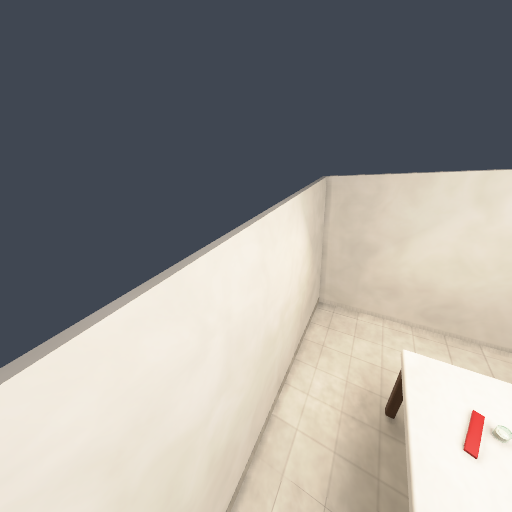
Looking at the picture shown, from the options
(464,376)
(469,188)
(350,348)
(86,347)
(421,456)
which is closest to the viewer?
(86,347)

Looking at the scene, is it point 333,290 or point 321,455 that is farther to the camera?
point 333,290

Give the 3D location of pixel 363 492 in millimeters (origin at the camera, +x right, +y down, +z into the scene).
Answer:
(734, 1615, 1331)

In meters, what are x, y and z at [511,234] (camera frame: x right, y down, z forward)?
(2.167, -0.182, 1.654)

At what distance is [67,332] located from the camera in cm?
43.9

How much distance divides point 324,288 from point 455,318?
1407 mm

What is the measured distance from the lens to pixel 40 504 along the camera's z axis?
41.9cm

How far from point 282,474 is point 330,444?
0.431 m

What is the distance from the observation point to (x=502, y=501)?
80.2 cm

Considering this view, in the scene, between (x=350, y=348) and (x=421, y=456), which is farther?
(x=350, y=348)

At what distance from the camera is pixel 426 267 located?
2077mm

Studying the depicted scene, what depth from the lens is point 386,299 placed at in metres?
2.453

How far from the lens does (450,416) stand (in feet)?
3.469

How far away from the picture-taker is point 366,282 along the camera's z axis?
8.150 feet

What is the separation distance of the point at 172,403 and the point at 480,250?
2.677m

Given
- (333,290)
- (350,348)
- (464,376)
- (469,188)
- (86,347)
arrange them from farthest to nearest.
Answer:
(333,290)
(350,348)
(469,188)
(464,376)
(86,347)

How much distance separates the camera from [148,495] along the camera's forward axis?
0.677 metres

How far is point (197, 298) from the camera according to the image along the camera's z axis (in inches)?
28.68

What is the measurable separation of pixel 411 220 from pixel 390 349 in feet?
4.718

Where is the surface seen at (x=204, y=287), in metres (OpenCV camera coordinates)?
(-0.199, 0.121, 0.752)

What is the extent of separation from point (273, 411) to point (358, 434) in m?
0.708

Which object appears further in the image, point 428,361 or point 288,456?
point 288,456

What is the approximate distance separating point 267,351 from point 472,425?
1132mm
